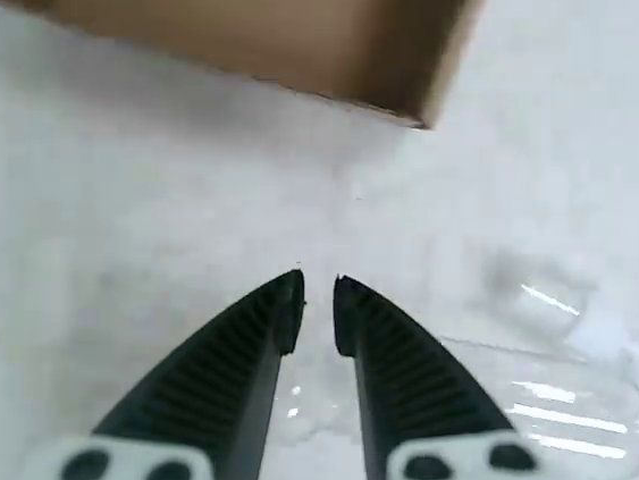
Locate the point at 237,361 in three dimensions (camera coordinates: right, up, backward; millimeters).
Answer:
(-16, -25, -104)

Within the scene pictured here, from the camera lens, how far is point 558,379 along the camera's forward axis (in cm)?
20.1

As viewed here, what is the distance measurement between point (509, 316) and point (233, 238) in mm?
115

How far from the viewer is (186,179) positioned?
21.1 centimetres

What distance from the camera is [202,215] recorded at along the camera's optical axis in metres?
0.213

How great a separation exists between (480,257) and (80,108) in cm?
17.0

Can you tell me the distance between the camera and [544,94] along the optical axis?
18.6cm

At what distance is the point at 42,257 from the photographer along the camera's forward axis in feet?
0.726

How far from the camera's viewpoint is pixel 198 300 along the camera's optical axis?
0.220 meters

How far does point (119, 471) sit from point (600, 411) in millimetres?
194

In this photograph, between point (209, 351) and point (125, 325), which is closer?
point (209, 351)

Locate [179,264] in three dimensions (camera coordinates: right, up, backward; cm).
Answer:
(-5.9, -1.0, -21.8)

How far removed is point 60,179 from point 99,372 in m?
0.085

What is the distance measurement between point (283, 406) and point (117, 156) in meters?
0.125

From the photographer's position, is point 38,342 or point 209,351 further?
point 38,342

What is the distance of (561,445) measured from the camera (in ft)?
0.678

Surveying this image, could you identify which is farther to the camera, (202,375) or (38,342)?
(38,342)

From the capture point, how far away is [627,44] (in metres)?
0.182

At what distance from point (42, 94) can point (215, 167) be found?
0.243 ft

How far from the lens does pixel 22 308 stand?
0.740 ft

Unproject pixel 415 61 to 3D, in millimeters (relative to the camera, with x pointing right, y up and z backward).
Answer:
(37, 67, -192)
